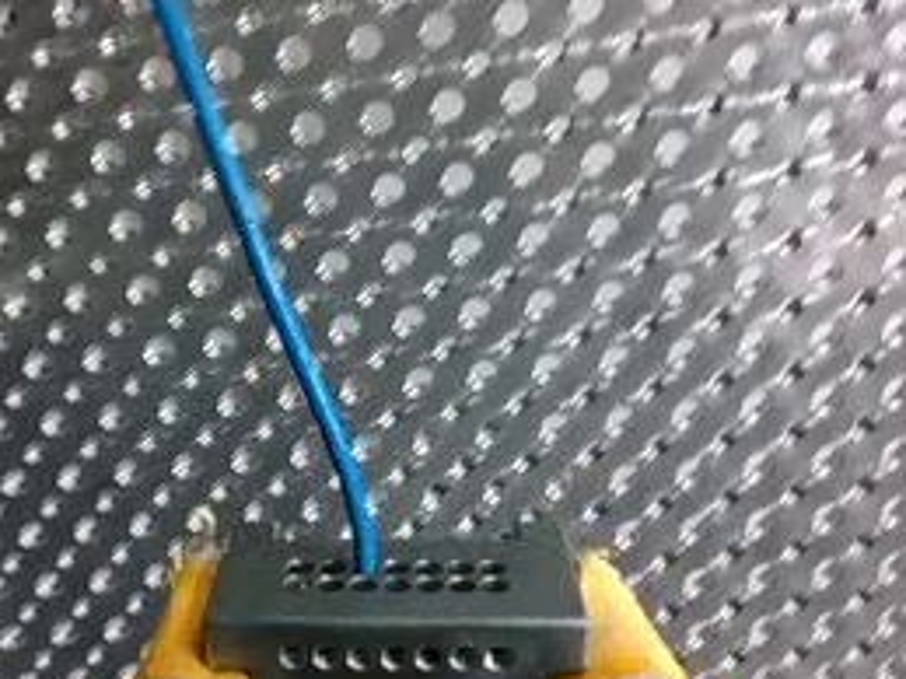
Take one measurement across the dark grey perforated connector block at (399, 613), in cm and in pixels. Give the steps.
Physical span ≈ 4.0 cm
Edge pixels: (207, 618), (581, 609)
Span in the image = √((581 − 207)² + (618 − 609)²) = 374 px
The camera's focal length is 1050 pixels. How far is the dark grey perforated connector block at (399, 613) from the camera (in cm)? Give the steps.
Depth = focal length × physical span ÷ span in the image = 1050 × 4.0 ÷ 374 = 11.2 cm
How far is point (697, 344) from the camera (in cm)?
31.4
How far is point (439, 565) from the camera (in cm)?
12.2
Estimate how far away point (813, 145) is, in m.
0.288
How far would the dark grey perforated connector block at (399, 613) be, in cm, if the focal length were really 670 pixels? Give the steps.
Depth = focal length × physical span ÷ span in the image = 670 × 4.0 ÷ 374 = 7.2 cm
